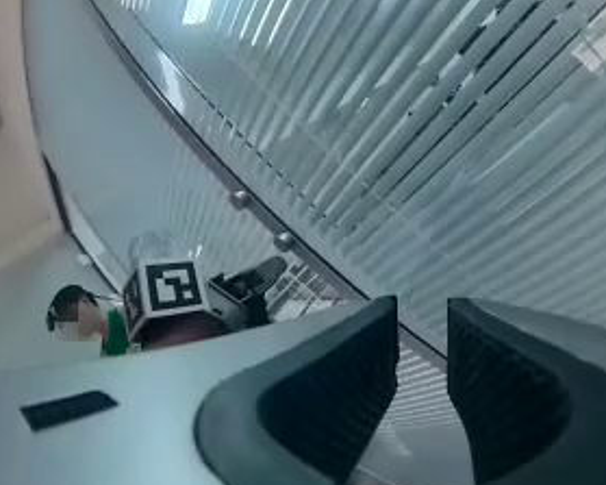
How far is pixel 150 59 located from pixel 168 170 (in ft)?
0.69

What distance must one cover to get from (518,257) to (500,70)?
0.21 metres

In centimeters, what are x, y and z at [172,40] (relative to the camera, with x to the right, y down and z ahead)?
(-21.7, -28.3, 44.8)

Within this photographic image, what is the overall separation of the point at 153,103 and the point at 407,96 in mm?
449

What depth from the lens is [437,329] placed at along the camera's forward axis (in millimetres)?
474

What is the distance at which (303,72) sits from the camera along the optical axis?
34.4cm

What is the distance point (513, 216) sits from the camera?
0.970 feet

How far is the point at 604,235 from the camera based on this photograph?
245mm

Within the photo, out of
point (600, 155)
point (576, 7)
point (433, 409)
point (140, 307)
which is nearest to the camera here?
point (576, 7)

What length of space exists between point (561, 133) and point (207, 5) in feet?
1.48

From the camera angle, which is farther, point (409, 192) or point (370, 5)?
point (409, 192)

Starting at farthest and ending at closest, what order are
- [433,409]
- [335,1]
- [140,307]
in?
[433,409] > [140,307] > [335,1]

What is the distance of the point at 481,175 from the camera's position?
0.29m

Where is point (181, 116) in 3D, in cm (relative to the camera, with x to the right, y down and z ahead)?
(-20.5, -18.8, 52.0)

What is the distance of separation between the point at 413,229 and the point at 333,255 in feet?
0.48

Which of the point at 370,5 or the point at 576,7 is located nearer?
the point at 576,7

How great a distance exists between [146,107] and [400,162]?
1.604 feet

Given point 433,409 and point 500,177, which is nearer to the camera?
point 500,177

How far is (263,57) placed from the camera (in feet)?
1.20

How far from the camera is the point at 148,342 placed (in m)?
0.35

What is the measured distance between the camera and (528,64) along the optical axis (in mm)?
196

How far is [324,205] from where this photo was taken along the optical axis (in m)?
0.45

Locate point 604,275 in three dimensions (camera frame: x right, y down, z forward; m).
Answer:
(0.315, 0.062, 0.270)
